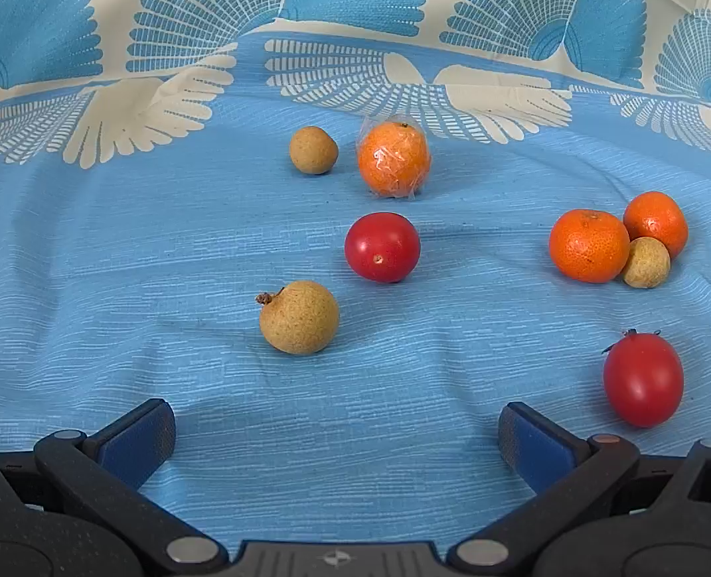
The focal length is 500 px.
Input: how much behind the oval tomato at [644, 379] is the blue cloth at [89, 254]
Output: 2.8 inches
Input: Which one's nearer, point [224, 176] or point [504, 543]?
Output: point [504, 543]
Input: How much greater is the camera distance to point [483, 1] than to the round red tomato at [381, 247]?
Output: 6.8 inches
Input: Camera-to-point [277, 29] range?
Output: 13.8 inches
